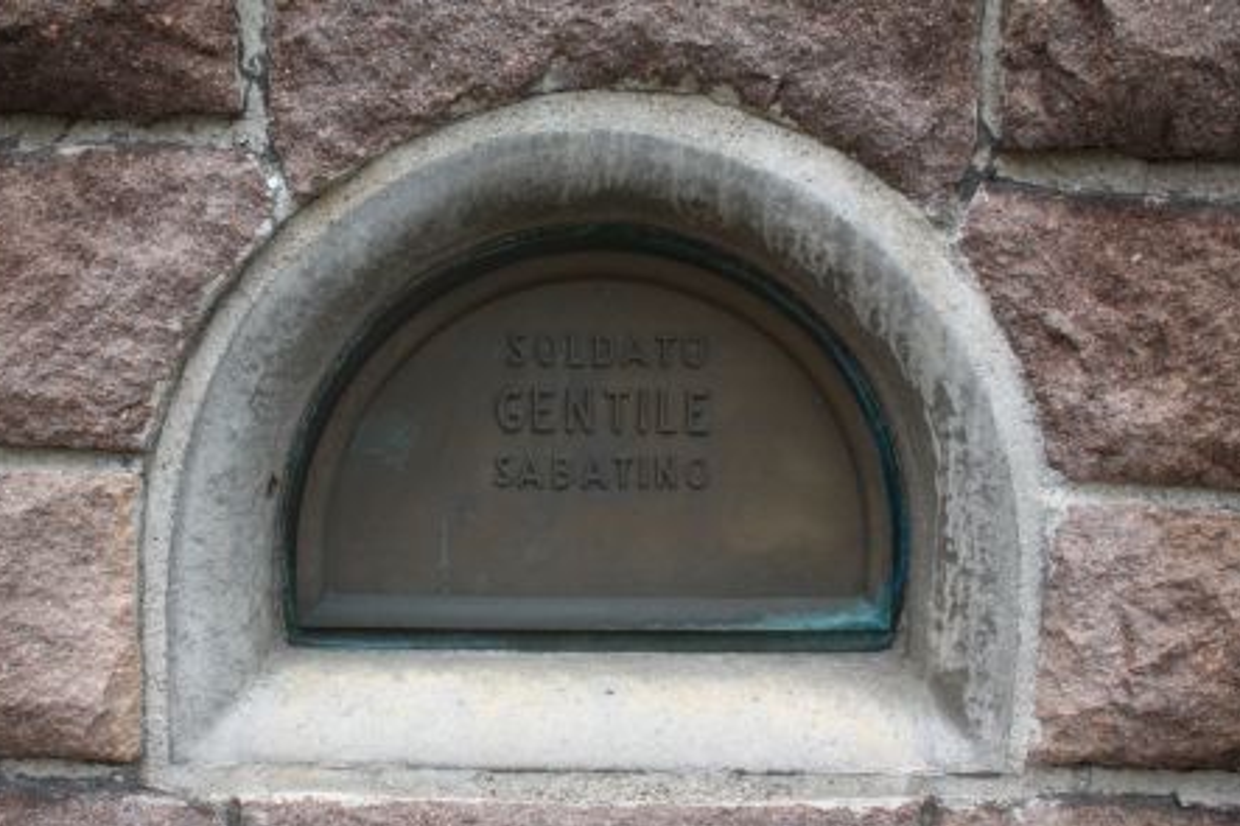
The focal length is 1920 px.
dist the surface at column 762, row 351 to the gray concrete border at pixel column 597, row 698 in feet? Number only.

0.8

depth from camera for the gray concrete border
[feet] Number only.

4.2

i need the depth for the surface at column 930, row 270
[feet] Number only.

4.0

The surface at column 600, row 376: less than 3ft from camera?

no

